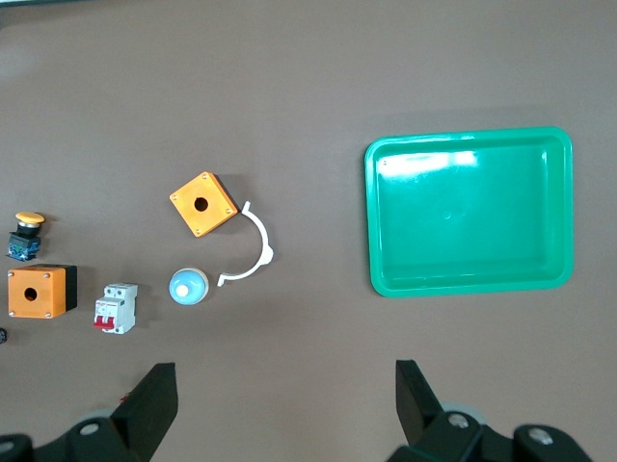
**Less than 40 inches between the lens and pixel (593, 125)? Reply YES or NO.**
YES.

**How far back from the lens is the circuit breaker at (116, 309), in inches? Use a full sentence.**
The camera is separated from the circuit breaker at (116, 309) by 23.3 inches.

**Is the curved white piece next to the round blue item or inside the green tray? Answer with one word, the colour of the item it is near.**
Blue

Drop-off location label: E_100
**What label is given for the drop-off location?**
The drop-off location label is E_100.

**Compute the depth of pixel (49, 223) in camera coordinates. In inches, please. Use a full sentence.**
Seen from the camera, pixel (49, 223) lies at a depth of 25.5 inches.

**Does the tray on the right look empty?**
Yes, it looks empty.

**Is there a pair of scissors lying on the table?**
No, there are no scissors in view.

